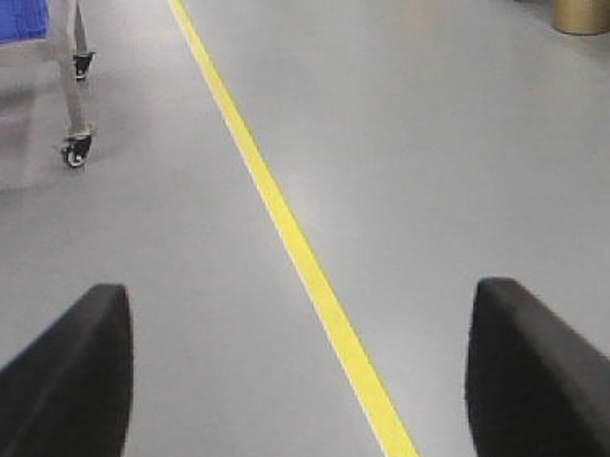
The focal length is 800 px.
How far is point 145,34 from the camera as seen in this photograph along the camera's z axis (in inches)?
132.76

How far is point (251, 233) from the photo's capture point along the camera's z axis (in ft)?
6.629

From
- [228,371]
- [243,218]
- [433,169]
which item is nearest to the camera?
[228,371]

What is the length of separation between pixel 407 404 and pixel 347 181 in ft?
2.759

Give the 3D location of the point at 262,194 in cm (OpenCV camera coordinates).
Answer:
(-11.3, -9.3, 218.6)

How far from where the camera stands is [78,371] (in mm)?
94

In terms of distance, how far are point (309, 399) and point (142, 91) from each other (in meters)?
1.639

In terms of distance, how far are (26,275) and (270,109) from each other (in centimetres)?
103.5

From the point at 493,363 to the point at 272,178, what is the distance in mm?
2152

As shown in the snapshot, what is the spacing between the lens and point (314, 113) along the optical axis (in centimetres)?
262.2

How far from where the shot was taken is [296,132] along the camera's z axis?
2495 millimetres

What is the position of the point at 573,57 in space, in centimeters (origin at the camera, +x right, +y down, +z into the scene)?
(99.1, -62.9, 291.6)

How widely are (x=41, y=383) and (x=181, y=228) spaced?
1990mm

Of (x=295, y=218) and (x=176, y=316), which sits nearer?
(x=176, y=316)

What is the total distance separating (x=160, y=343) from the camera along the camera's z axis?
5.550 feet

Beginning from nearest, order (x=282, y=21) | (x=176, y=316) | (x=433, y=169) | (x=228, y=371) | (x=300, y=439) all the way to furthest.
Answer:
(x=300, y=439)
(x=228, y=371)
(x=176, y=316)
(x=433, y=169)
(x=282, y=21)

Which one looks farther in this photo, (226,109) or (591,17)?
(591,17)

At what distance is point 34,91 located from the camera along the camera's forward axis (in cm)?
288.9

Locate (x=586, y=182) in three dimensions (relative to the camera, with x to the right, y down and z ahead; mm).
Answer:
(754, -123, 2155)

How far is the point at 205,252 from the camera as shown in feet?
6.428

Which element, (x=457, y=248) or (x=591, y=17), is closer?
(x=457, y=248)

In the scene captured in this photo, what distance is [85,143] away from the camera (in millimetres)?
2358

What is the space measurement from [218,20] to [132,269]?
6.098 ft
